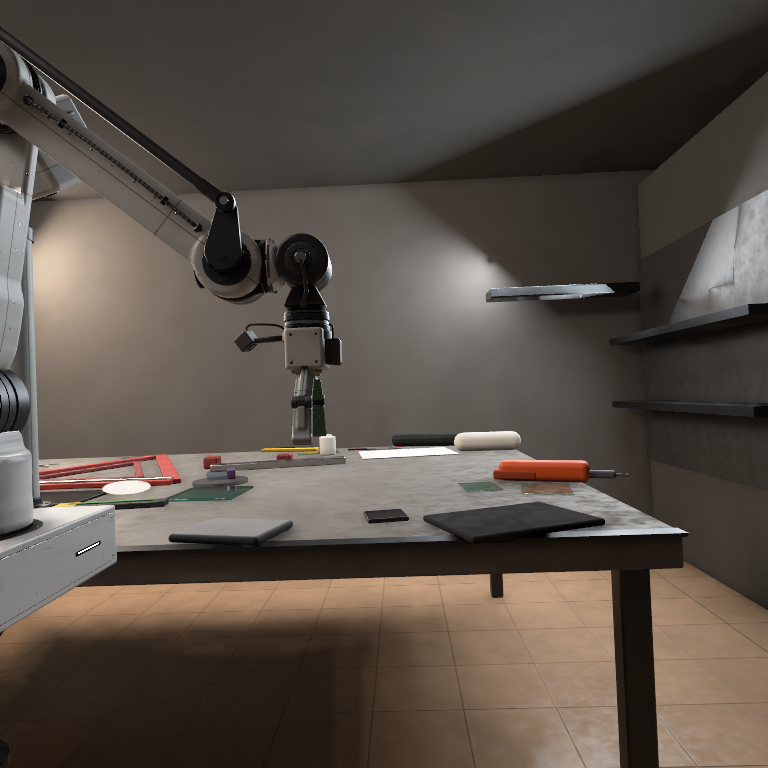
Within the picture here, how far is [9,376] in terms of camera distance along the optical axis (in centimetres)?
81.6

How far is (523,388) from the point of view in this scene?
12.095ft

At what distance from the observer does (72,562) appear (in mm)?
828

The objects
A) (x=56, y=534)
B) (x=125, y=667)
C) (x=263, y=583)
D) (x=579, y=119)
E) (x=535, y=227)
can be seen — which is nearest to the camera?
(x=56, y=534)

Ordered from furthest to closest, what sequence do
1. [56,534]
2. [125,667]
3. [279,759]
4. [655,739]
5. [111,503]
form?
[125,667] → [279,759] → [111,503] → [655,739] → [56,534]

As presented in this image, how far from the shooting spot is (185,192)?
3750 mm

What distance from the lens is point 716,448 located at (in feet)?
9.341

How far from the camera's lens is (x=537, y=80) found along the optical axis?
255.5 cm

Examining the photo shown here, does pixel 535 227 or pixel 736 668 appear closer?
pixel 736 668

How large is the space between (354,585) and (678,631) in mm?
1579

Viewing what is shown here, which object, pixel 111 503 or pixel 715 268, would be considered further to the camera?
pixel 715 268

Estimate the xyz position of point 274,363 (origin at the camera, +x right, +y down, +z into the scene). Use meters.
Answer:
(-0.732, -0.137, 3.738)

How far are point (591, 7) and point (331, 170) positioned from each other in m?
1.785

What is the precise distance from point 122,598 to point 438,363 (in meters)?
2.301

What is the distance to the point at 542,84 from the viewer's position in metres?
2.591

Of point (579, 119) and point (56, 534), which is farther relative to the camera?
point (579, 119)

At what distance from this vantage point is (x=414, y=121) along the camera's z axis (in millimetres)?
2895

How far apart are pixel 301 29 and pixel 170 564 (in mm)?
2007

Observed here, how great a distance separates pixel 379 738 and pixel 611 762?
0.663 metres

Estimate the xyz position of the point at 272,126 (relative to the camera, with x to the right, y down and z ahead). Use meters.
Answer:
(-0.576, -1.330, 2.887)

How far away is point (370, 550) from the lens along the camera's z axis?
3.474ft

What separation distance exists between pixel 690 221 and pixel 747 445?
4.119 feet

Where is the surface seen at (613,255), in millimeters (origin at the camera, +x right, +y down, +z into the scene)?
(1512, -847, 3683)
